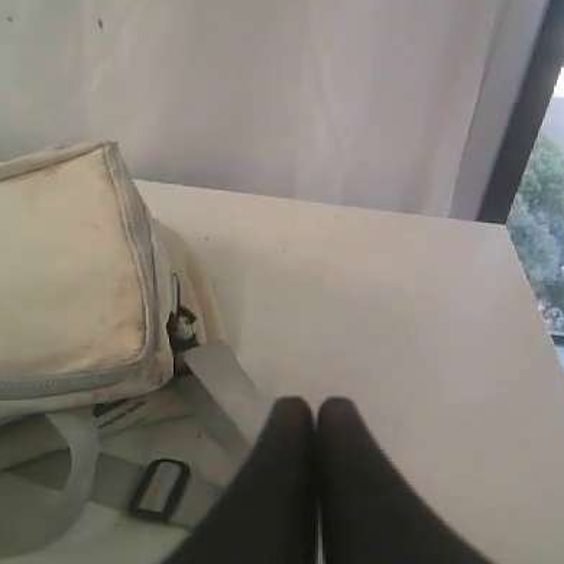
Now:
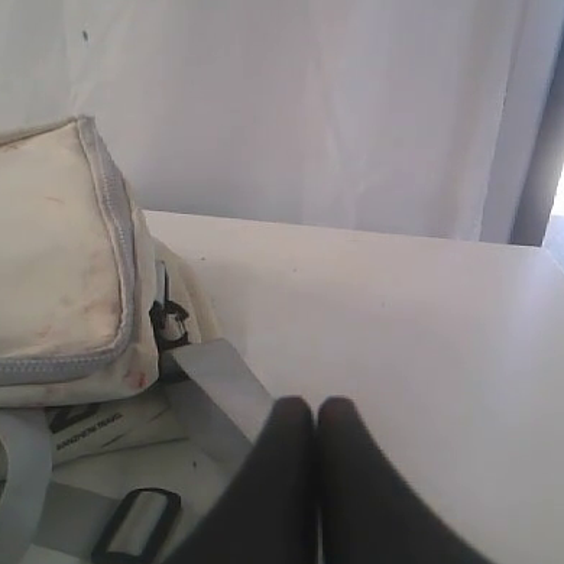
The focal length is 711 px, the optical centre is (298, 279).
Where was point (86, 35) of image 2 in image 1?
[101, 24]
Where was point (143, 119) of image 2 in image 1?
[152, 98]
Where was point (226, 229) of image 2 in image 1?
[225, 202]
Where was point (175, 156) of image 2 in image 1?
[181, 132]
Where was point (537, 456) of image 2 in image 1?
[462, 430]
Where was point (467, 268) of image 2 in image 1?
[434, 245]
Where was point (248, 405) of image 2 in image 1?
[241, 402]
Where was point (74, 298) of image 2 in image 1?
[109, 316]
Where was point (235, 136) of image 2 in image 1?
[234, 116]
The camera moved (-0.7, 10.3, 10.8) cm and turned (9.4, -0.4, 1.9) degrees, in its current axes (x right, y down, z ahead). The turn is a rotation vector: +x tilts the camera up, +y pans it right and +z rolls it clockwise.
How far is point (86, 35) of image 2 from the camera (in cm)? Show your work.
Match in image 1: (101, 24)
Lens distortion: small
Corrected for the turn = (101, 24) rotated by (-9.4, 0.4, -1.9) degrees = (108, 156)
Disparity in y = 156 - 35 = 121 px
Pixels from centre = 156 - 279 = -123 px
Depth = (focal length × move down - pixels from centre × move ahead) / disparity = (711 × 10.3 - (-123) × 10.8) / 121 = (7323.3 - (-1328.4)) / 121 = 8651.7 / 121 = 71.5 cm
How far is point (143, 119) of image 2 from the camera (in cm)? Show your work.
Match in image 1: (152, 98)
Lens distortion: small
Corrected for the turn = (152, 98) rotated by (-9.4, 0.4, -1.9) degrees = (157, 223)
Disparity in y = 223 - 119 = 104 px
Pixels from centre = 223 - 279 = -56 px
Depth = (focal length × move down - pixels from centre × move ahead) / disparity = (711 × 10.3 - (-56) × 10.8) / 104 = (7323.3 - (-604.8)) / 104 = 7928.1 / 104 = 76.2 cm
